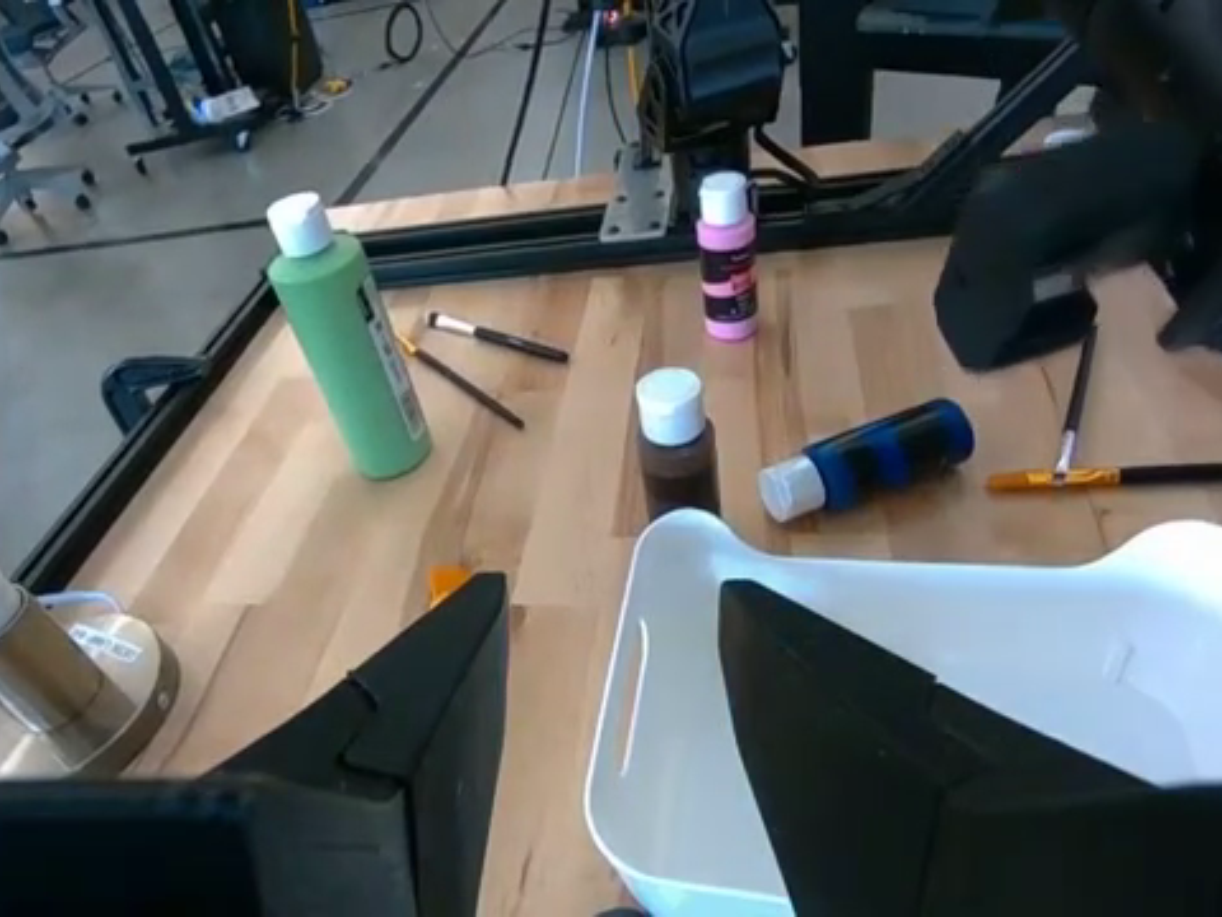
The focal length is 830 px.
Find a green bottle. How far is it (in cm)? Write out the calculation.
Location: (347, 337)
Opposite edges: (285, 196), (409, 473)
Span in the image = sqrt((409 - 285)^2 + (473 - 196)^2) = 303 px
Physical span ≈ 16.5 cm
Distance = focal length * physical span / span in the image = 830 * 16.5 / 303 = 45.2 cm
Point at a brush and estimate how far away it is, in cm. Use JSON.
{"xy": [1182, 472], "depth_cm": 36.8}
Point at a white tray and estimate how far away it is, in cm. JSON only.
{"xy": [1144, 625], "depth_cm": 28.0}
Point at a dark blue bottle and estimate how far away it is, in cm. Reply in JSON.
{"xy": [879, 459], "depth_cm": 38.3}
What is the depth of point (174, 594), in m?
0.45
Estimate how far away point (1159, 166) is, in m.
0.17
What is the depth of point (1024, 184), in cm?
17.1
